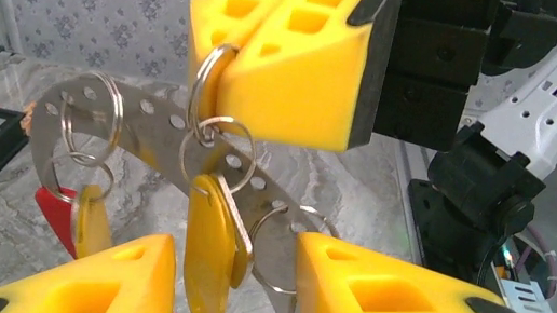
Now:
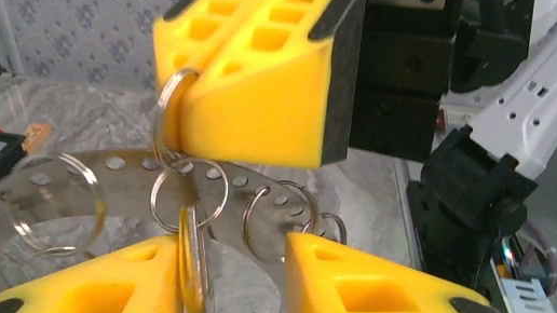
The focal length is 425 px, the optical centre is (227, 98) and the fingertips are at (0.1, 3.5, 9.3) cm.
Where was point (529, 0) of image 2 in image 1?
out of view
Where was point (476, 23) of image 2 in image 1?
[511, 2]
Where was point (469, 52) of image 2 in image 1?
[502, 33]
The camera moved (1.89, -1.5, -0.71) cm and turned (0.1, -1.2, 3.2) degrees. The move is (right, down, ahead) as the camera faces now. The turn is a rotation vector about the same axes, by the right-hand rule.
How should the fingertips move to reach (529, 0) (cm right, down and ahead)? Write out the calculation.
Same point in image 1: out of view, so can't triangulate
Depth by eye ≈ 23.8 cm
Right of the camera ≈ 17.2 cm
Down from the camera ≈ -5.6 cm
From the fingertips = (right, down, depth) − fingertips = (17.2, -5.6, 23.8) − (0.1, 3.5, 9.3) = (17.1, -9.1, 14.5) cm
Between the fingers? no
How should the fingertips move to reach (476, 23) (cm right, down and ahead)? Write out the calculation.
Same point in image 1: (511, 2)
Lens distortion: small
With the camera's turn undone = (511, 2) rotated by (-0.1, 1.2, -3.2) degrees = (518, -15)
Parallax in x = 518 − 476 = 42 px
Pixels from centre = 518 − 227 = 291 px
Depth = (focal length × move right − pixels from centre × move ahead) ÷ parallax = (425 × 1.89 − 291 × (-0.71)) ÷ 42 = (803.25 − (-206.61)) ÷ 42 = 1009.86 ÷ 42 = 24.0 cm
Right of the camera ≈ 14.2 cm
Down from the camera ≈ -4.3 cm
From the fingertips = (right, down, depth) − fingertips = (14.2, -4.3, 24.0) − (0.1, 3.5, 9.3) = (14.1, -7.8, 14.7) cm
Between the fingers? no
